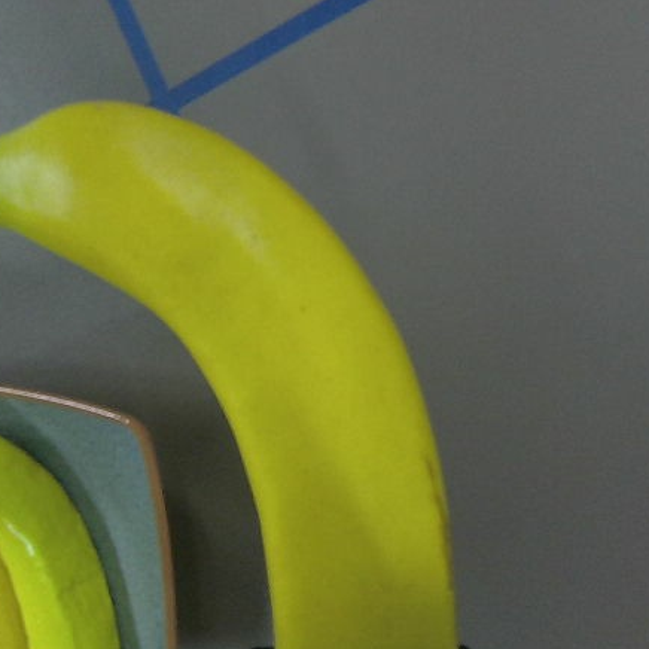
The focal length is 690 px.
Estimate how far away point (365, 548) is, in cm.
12.1
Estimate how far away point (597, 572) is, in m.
0.286
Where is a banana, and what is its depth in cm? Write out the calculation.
Location: (134, 192)
Opposite edges: (21, 128), (454, 613)
Size in the image = √((454 − 21)² + (613 − 128)²) = 650 px
Actual size ≈ 13.8 cm
Distance = focal length × actual size ÷ size in the image = 690 × 13.8 ÷ 650 = 14.6 cm
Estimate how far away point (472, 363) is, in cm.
28.9
